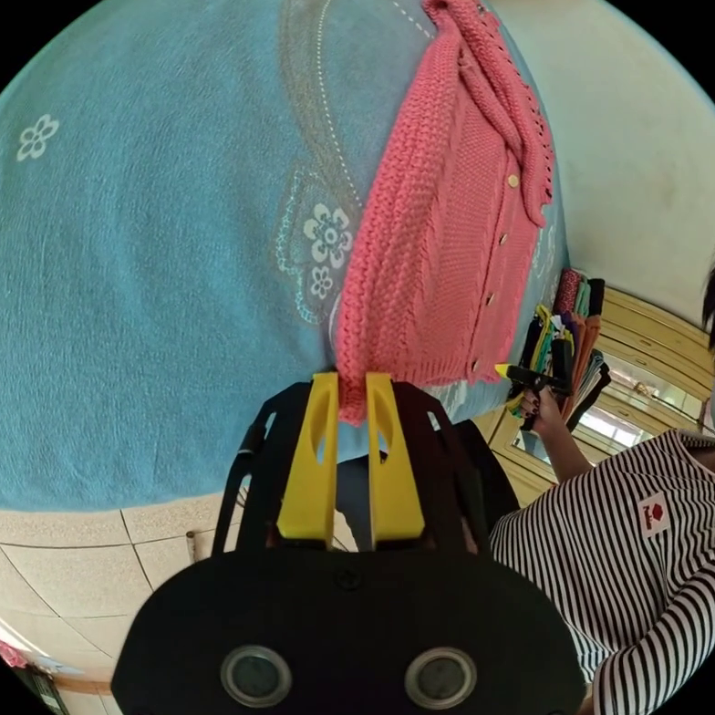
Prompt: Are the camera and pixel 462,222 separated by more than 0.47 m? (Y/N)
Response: N

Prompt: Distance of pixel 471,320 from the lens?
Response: 32.9 cm

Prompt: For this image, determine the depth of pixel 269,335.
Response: 14.6 cm

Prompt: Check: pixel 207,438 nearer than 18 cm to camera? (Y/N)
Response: Y

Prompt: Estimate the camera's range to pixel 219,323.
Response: 12.2 cm

